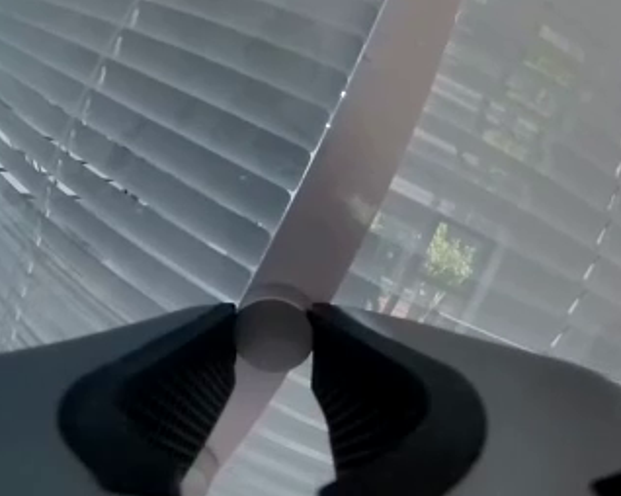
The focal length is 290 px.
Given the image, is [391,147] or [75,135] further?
[75,135]

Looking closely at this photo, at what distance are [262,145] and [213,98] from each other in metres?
0.040

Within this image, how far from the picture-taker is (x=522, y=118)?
141mm

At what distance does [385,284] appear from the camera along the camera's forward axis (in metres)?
0.158

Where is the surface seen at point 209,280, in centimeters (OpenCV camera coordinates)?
(-5.4, 1.9, 15.8)

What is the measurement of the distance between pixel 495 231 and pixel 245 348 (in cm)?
13.8

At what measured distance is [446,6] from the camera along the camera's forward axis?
97 mm

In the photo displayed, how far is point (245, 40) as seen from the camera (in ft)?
0.439

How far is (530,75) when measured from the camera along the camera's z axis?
5.34 inches

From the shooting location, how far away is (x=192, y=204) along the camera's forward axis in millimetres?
152

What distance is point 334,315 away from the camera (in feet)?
0.335

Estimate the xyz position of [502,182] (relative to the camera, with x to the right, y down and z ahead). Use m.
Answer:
(0.106, -0.030, 0.148)

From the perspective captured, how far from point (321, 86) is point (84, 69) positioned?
16.4 cm

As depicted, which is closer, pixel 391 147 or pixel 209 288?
pixel 391 147

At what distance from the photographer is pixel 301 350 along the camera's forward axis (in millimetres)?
114

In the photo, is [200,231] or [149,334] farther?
[200,231]

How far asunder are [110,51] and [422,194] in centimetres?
21.4

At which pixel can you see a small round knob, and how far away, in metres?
(274, 327), 0.112 metres
